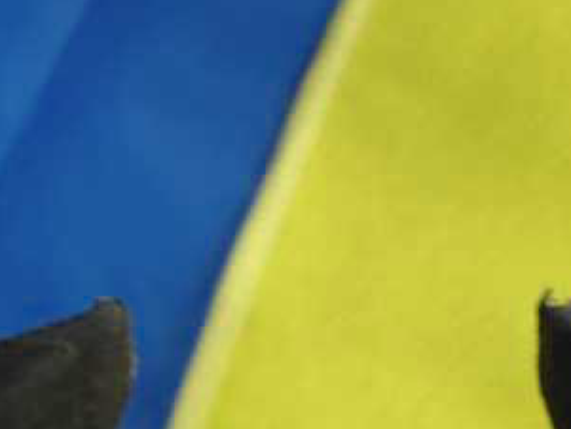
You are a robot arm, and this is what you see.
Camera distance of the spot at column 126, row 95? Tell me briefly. The range from the camera to the spot at column 126, row 95 is 10.8 inches.
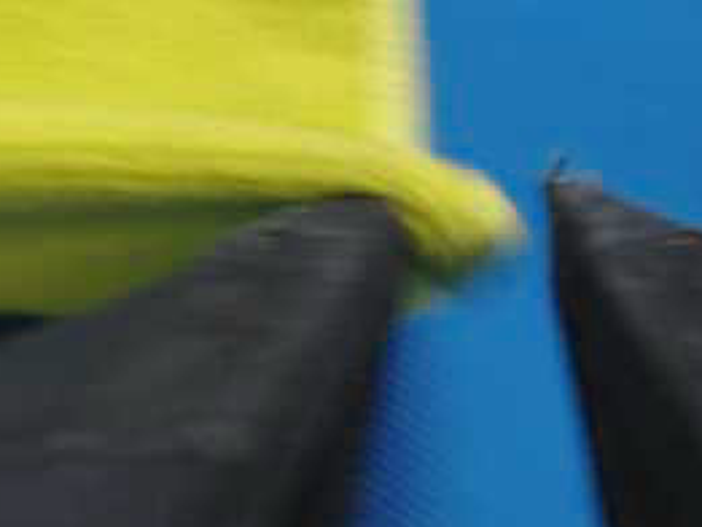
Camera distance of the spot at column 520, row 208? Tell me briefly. The range from the camera to the spot at column 520, row 208 is 9.0 inches.
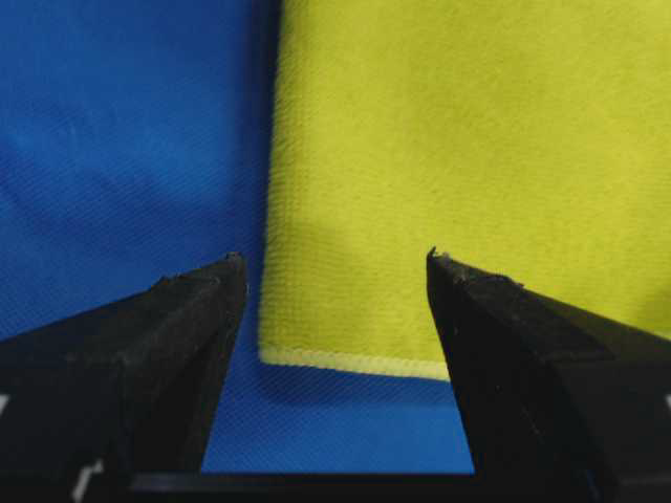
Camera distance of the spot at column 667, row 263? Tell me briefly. The range from the camera to the spot at column 667, row 263 is 8.7 inches.
